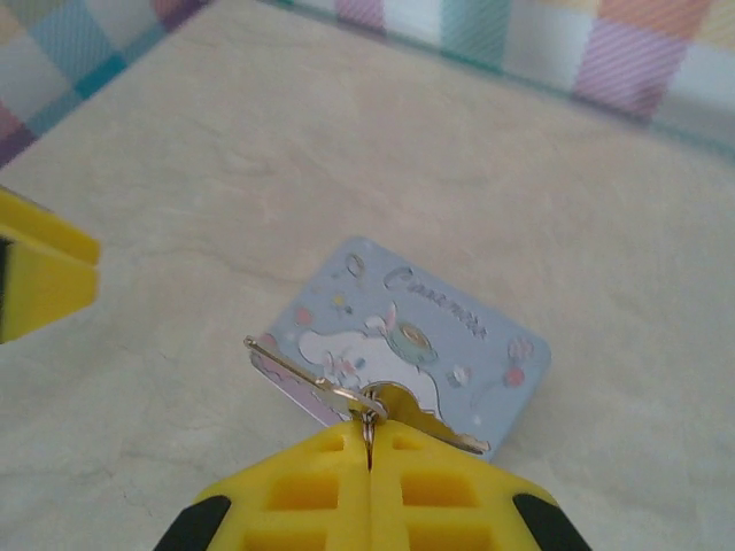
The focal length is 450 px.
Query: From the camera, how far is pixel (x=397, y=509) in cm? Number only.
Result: 6.1
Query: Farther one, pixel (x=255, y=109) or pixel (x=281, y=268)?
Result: pixel (x=255, y=109)
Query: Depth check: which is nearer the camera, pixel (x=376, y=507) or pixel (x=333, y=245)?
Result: pixel (x=376, y=507)
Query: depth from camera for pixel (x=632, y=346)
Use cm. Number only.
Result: 36.1
